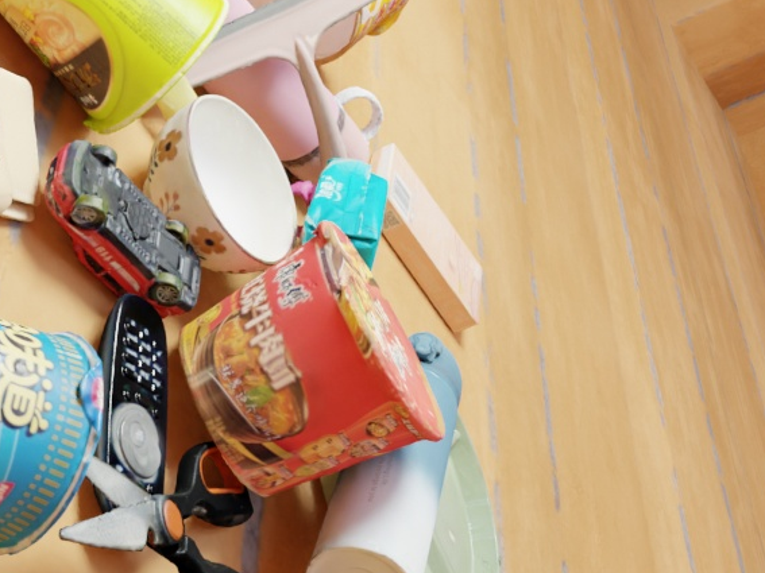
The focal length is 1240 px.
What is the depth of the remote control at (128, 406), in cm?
64.6
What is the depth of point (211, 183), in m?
0.74
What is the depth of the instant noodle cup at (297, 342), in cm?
70.8
